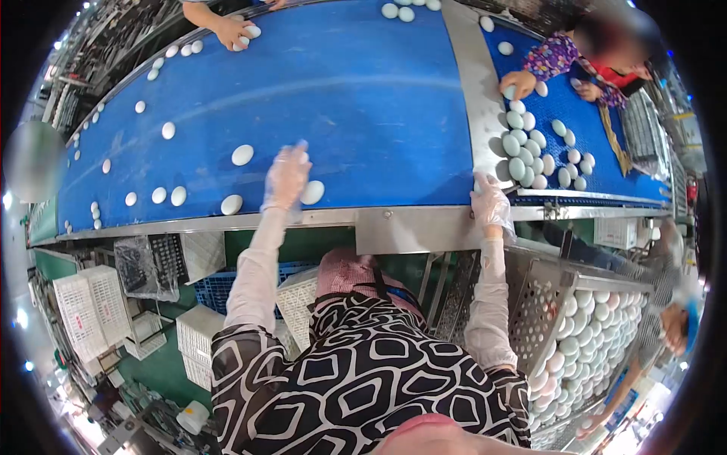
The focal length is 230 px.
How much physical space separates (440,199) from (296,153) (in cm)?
34.4

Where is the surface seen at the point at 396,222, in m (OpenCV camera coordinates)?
(0.081, -0.019, 0.493)

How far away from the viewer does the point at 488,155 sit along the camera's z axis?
51.8cm

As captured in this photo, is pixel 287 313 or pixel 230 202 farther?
pixel 287 313

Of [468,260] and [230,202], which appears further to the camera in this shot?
[468,260]

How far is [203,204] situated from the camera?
1.765 feet

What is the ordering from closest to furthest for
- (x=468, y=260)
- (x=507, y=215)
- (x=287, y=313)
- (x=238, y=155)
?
(x=507, y=215) < (x=238, y=155) < (x=468, y=260) < (x=287, y=313)

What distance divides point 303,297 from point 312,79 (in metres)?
0.892

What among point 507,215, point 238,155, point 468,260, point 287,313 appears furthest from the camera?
point 287,313

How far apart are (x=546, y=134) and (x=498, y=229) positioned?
1.460ft

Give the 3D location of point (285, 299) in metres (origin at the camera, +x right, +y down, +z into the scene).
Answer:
(-0.352, 0.325, 1.047)

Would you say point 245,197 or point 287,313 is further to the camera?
point 287,313

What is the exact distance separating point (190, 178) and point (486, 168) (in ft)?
2.682

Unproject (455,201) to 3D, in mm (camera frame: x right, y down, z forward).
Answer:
(231, -73, 520)

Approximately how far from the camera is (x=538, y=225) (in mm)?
1322

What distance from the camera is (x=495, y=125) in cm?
51.3

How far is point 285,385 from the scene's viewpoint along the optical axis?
176mm

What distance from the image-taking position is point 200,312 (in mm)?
1226

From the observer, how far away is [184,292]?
1426 millimetres

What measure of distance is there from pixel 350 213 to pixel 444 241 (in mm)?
221

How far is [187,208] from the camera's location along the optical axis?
21.24 inches

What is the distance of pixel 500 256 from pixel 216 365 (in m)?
0.512

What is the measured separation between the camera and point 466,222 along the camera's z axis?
500 millimetres
